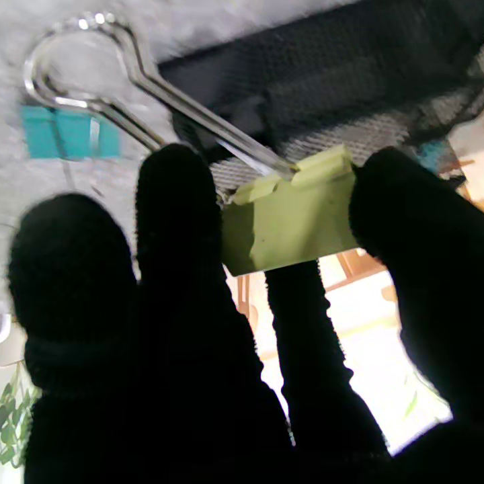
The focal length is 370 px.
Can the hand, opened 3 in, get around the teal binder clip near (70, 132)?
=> Yes
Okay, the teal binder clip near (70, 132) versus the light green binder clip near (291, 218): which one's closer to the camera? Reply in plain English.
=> Weighing the teal binder clip near (70, 132) against the light green binder clip near (291, 218) for camera distance, the nearer is the light green binder clip.
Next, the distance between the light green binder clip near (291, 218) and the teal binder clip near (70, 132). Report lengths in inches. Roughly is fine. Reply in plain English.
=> The actual distance between the light green binder clip near (291, 218) and the teal binder clip near (70, 132) is close to 6 in.
